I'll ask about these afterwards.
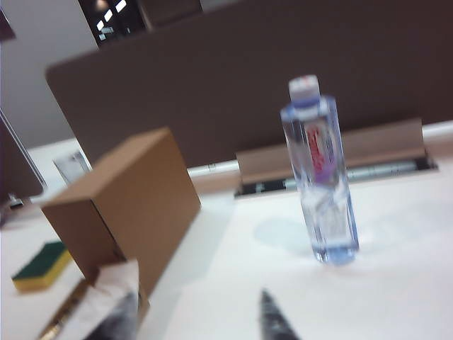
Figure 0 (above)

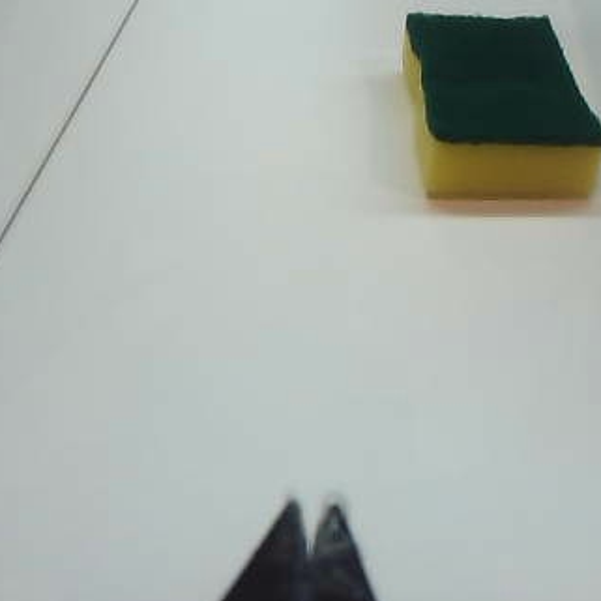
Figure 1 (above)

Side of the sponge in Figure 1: right.
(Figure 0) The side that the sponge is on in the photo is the left.
